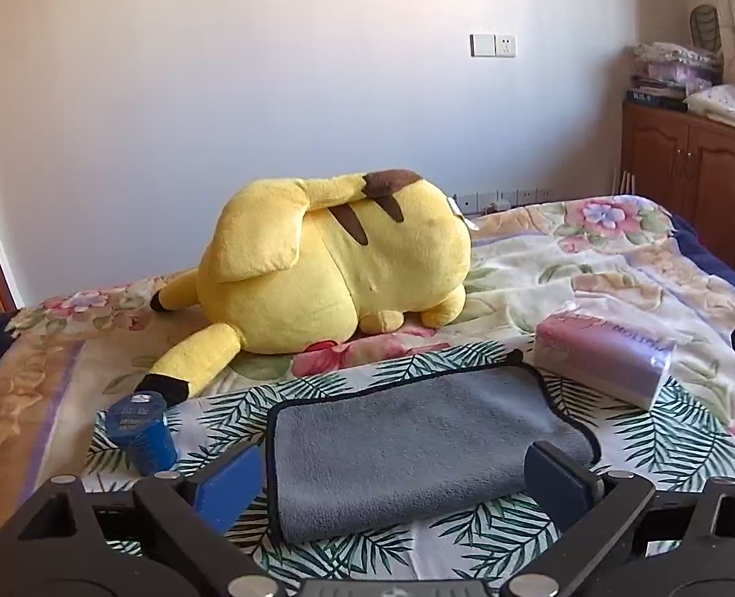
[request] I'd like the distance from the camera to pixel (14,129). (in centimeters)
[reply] 127.4 centimeters
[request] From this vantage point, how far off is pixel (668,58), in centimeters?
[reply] 131.8 centimeters
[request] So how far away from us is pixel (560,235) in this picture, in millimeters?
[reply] 918 millimeters
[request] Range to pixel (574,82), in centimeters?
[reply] 158.0 centimeters
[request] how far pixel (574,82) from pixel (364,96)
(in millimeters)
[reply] 815 millimeters
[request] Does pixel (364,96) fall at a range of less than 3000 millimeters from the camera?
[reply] yes
